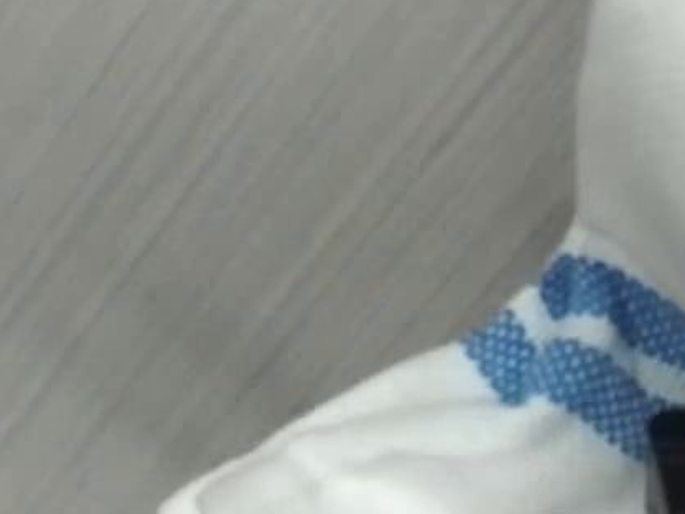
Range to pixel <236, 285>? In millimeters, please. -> 223 mm
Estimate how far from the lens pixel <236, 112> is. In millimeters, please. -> 215 mm
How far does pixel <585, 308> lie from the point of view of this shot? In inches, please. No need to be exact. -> 8 in
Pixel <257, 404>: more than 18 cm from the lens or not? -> yes
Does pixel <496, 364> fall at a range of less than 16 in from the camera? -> yes
